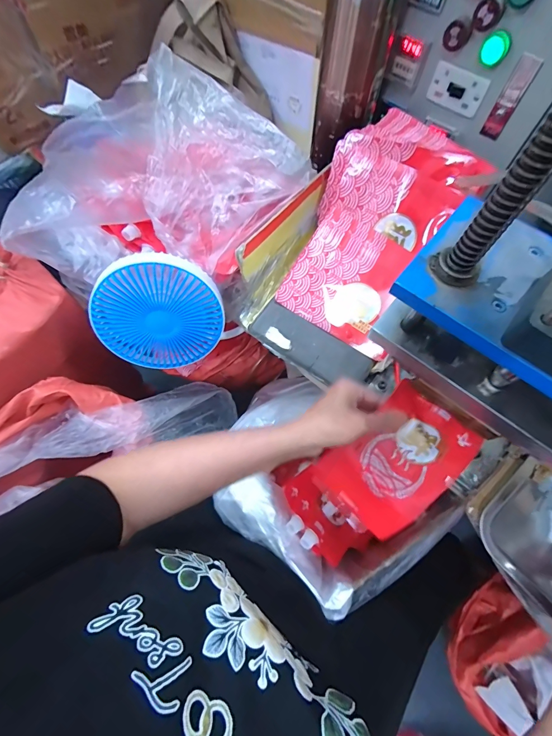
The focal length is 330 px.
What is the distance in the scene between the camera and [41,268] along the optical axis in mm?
492

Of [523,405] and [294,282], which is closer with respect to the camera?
[523,405]

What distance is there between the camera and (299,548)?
1.556 ft

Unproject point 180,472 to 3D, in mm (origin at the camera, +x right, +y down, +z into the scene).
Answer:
(-92, 101, 313)

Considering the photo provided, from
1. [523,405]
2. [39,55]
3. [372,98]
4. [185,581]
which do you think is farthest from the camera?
[39,55]

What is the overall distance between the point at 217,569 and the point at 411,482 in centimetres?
22.8

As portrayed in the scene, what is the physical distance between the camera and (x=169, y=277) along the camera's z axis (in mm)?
393

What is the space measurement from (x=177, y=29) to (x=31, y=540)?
0.755m

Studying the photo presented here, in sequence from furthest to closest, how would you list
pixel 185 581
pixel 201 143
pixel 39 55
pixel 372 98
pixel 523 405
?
pixel 39 55 > pixel 372 98 > pixel 201 143 > pixel 523 405 > pixel 185 581

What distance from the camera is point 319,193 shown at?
501mm

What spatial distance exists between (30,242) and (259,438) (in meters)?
0.392

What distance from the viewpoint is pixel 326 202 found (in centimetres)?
50.2

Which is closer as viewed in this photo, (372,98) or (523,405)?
(523,405)

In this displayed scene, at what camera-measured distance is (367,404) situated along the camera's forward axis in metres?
0.367

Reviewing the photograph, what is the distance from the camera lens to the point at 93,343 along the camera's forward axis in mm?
614

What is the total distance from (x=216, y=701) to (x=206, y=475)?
0.527 feet

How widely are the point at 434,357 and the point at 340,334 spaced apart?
15.5 cm

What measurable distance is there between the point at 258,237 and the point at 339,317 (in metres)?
0.156

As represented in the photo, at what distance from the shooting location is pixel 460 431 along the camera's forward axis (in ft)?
1.232

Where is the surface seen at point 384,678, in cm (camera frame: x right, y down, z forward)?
(15.7, 44.9, 47.0)

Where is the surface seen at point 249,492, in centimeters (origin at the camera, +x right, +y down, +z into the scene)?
(-4.0, 18.7, 48.8)

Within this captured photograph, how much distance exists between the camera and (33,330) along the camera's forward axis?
0.470m
